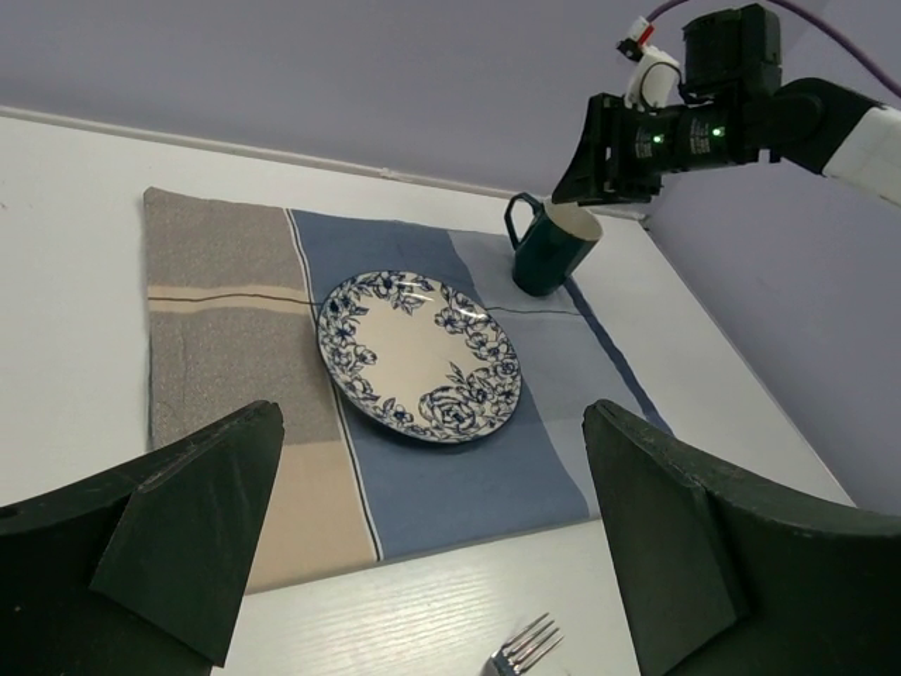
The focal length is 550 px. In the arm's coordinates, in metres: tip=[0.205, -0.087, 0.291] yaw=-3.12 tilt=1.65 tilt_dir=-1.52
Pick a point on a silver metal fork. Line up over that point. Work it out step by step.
Silver metal fork: at (521, 654)
Going straight down, the gripper lands at: (266, 666)
Error right in the picture ~ 0.185 m
Error up in the picture ~ 0.027 m
Picture right, in the arm's axes = (cos(yaw), sin(yaw)) = (cos(-3.12), sin(-3.12)) = (-1.000, -0.022)
Picture up, in the arm's axes = (-sin(yaw), cos(yaw)) = (0.022, -1.000)
Move = error right * picture right + error up * picture up = 0.185 * (-1.000, -0.022) + 0.027 * (0.022, -1.000) = (-0.184, -0.031) m
Goal = tip + move = (0.205, -0.087) + (-0.184, -0.031) = (0.021, -0.118) m
Length of the move = sqrt((-0.184)**2 + (-0.031)**2) = 0.187 m
Already lined up (within 0.02 m)? 0.187 >= 0.02, so no
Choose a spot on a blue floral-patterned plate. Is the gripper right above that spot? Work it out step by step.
Blue floral-patterned plate: at (411, 348)
Going straight down, the gripper lands at: (266, 666)
Error right in the picture ~ 0.078 m
Error up in the picture ~ 0.296 m
Picture right, in the arm's axes = (cos(yaw), sin(yaw)) = (cos(-3.12), sin(-3.12)) = (-1.000, -0.022)
Picture up, in the arm's axes = (-sin(yaw), cos(yaw)) = (0.022, -1.000)
Move = error right * picture right + error up * picture up = 0.078 * (-1.000, -0.022) + 0.296 * (0.022, -1.000) = (-0.071, -0.298) m
Goal = tip + move = (0.205, -0.087) + (-0.071, -0.298) = (0.134, -0.385) m
Length of the move = sqrt((-0.071)**2 + (-0.298)**2) = 0.306 m
Lined up (within 0.02 m)? 0.306 >= 0.02, so no
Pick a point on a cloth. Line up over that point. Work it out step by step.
Cloth: at (240, 273)
Going straight down, the gripper lands at: (266, 666)
Error right in the picture ~ -0.101 m
Error up in the picture ~ 0.327 m
Picture right, in the arm's axes = (cos(yaw), sin(yaw)) = (cos(-3.12), sin(-3.12)) = (-1.000, -0.022)
Picture up, in the arm's axes = (-sin(yaw), cos(yaw)) = (0.022, -1.000)
Move = error right * picture right + error up * picture up = -0.101 * (-1.000, -0.022) + 0.327 * (0.022, -1.000) = (0.108, -0.325) m
Goal = tip + move = (0.205, -0.087) + (0.108, -0.325) = (0.313, -0.412) m
Length of the move = sqrt(0.108**2 + (-0.325)**2) = 0.342 m
Already lined up (within 0.02 m)? 0.342 >= 0.02, so no
